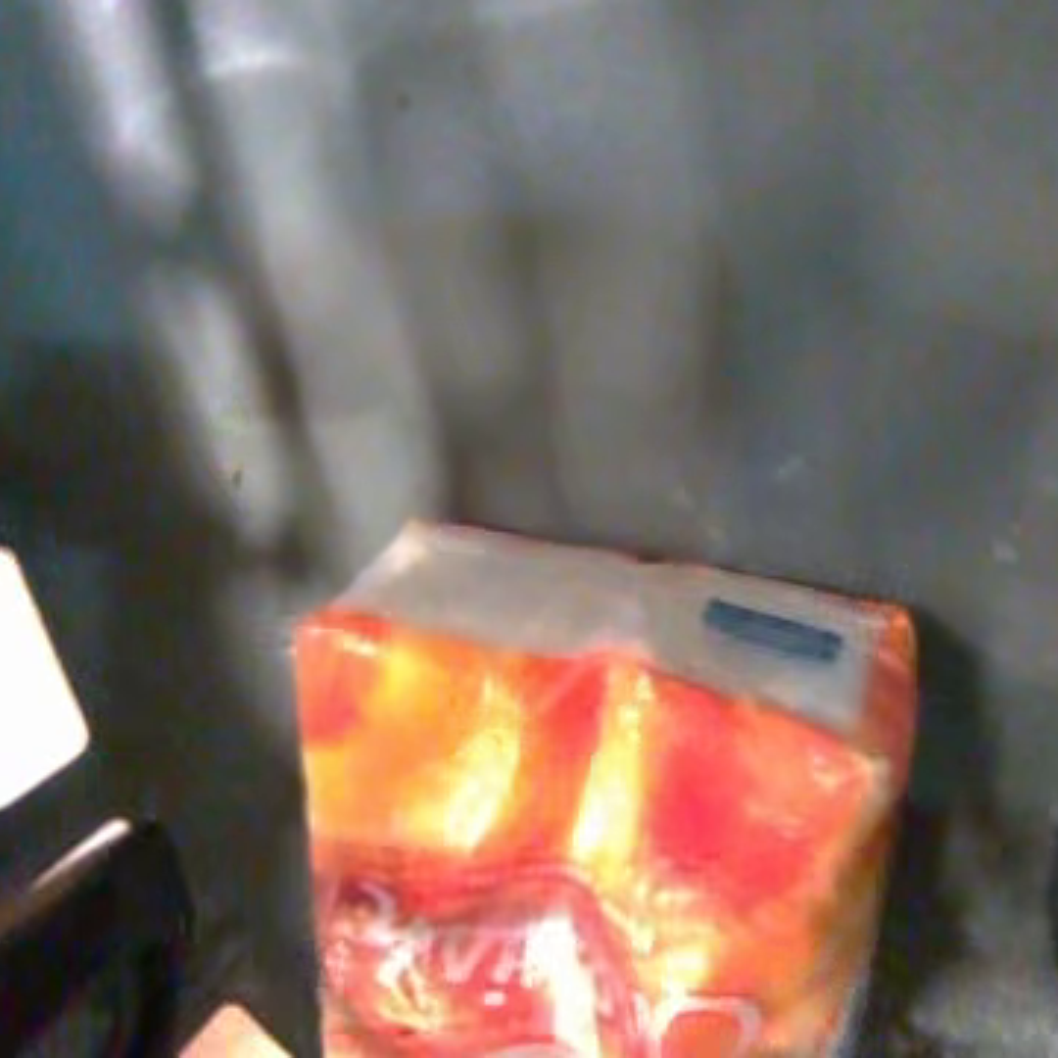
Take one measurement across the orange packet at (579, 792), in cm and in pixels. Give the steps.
Real size: about 5.2 cm
Edge pixels: (307, 792), (900, 792)
Apparent size = 900 - 307 = 593 px
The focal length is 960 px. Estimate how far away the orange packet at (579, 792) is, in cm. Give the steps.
Distance from the camera = focal length * real size / apparent size = 960 * 5.2 / 593 = 8.4 cm
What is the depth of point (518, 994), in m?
0.086
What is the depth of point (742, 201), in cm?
7.9
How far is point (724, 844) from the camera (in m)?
0.077
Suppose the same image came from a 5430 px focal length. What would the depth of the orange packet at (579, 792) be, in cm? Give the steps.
Distance from the camera = focal length * real size / apparent size = 5430 * 5.2 / 593 = 47.6 cm
